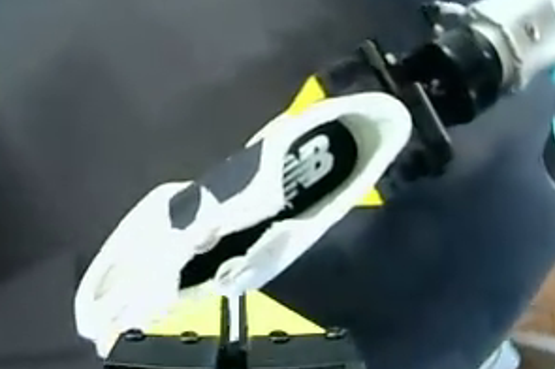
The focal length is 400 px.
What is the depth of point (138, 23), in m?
0.361
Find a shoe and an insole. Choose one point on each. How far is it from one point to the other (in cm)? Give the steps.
Shoe: at (215, 234), depth ≈ 25.4 cm
Insole: at (320, 162), depth ≈ 31.7 cm
Gap across the image ≈ 9.2 cm
Depth gap = 31.7 - 25.4 = 6.3 cm
Straight-line distance = √(gap across the image² + depth gap²) = √(9.2² + 6.3²) = 11.2 cm
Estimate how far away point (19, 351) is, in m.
0.290
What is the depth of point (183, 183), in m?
0.331
